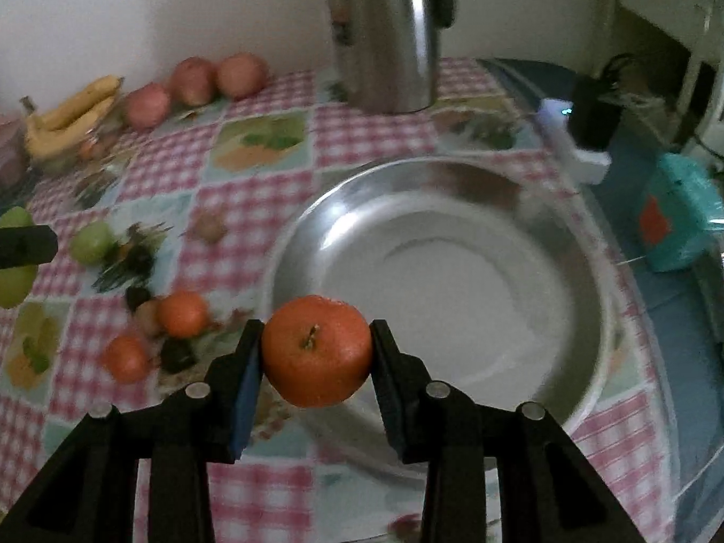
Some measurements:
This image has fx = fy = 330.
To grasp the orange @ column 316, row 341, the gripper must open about 3.6 centimeters.
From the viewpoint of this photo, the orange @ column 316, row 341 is 9.6 centimeters away.
